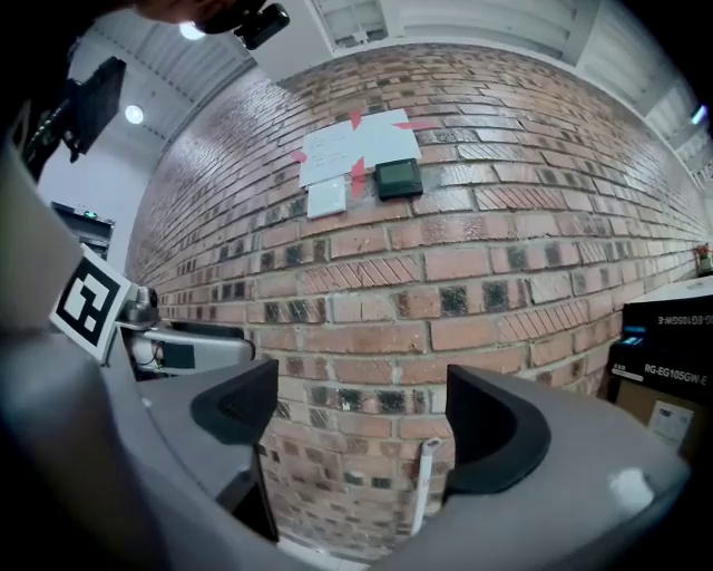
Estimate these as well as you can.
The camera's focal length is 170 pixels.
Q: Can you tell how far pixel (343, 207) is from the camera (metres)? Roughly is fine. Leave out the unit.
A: 0.32
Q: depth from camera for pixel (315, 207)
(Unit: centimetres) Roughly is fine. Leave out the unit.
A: 34
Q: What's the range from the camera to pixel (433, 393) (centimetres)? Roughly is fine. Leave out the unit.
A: 25
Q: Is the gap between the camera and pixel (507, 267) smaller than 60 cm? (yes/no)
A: yes
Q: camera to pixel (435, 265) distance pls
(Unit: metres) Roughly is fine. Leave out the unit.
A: 0.27
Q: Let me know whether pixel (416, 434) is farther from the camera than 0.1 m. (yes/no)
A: yes
